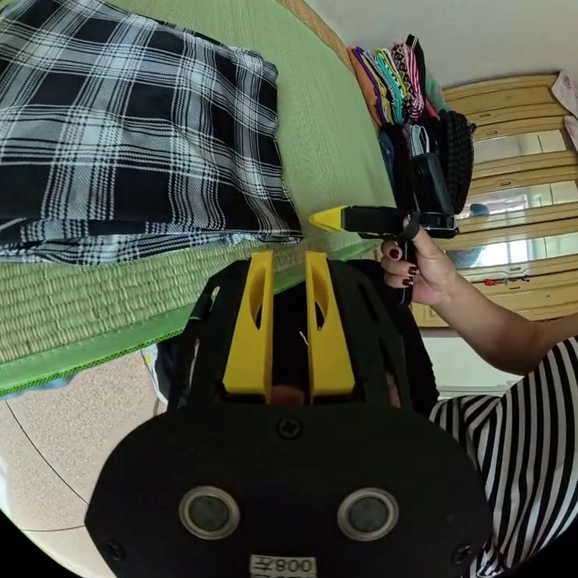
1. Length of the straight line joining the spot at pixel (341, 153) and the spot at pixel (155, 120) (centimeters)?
39.2
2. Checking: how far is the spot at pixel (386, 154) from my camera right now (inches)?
28.8
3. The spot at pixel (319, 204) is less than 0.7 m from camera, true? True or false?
True
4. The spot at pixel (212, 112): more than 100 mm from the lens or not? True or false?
True
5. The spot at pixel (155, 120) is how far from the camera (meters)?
0.110
